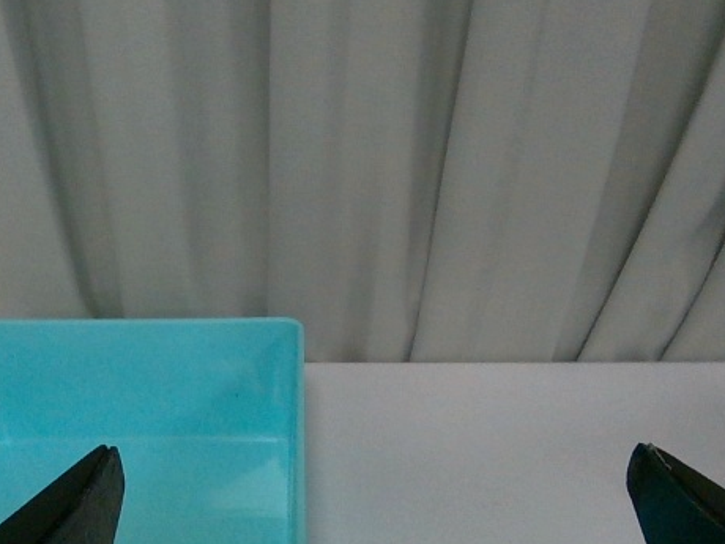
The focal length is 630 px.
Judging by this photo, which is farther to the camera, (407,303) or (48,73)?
(407,303)

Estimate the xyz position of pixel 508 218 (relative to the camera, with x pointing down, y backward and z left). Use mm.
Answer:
(-40, -500, -111)

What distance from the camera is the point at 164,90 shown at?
415 mm

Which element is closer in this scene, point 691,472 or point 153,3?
point 691,472

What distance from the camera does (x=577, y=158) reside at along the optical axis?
479mm

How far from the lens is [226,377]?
0.438 metres

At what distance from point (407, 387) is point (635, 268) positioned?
0.699 ft

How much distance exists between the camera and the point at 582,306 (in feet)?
1.866

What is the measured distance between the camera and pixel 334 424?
1.616 ft

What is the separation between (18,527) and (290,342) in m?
0.357

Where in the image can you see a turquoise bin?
[122, 380]

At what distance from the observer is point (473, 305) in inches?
21.47

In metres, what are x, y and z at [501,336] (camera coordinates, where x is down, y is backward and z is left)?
(0.058, -0.571, -0.124)

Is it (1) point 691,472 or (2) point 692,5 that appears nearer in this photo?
(1) point 691,472

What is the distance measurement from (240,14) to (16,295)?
11.06 inches

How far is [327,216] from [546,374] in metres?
0.254

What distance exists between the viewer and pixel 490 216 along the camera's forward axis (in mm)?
497

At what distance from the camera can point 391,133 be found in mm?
456
